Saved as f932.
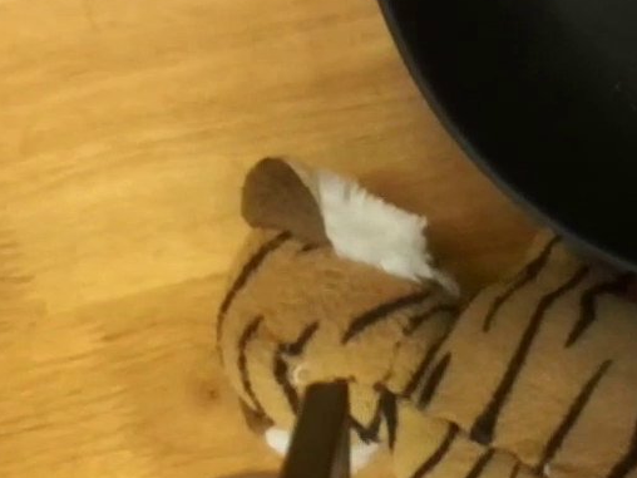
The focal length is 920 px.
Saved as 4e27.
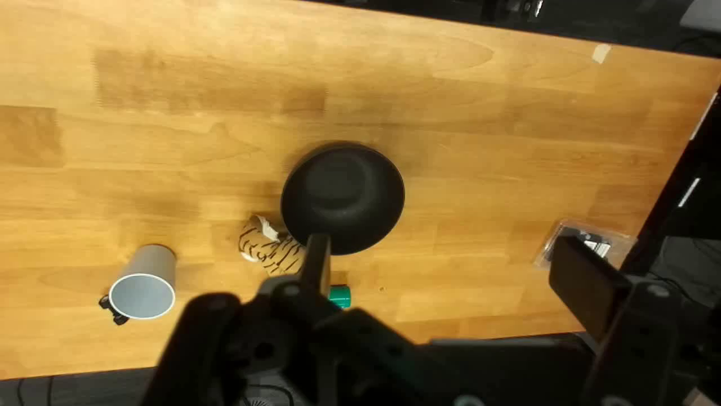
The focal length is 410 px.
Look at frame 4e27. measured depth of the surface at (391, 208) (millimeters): 615
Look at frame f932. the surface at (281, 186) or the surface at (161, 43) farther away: surface at (161, 43)
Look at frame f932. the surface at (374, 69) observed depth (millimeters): 239
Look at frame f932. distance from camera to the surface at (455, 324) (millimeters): 194
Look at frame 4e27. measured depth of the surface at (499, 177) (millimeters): 674
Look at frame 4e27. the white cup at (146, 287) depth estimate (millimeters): 601
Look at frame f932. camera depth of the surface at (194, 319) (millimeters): 257
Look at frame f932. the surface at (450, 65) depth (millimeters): 183
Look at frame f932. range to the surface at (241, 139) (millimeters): 245
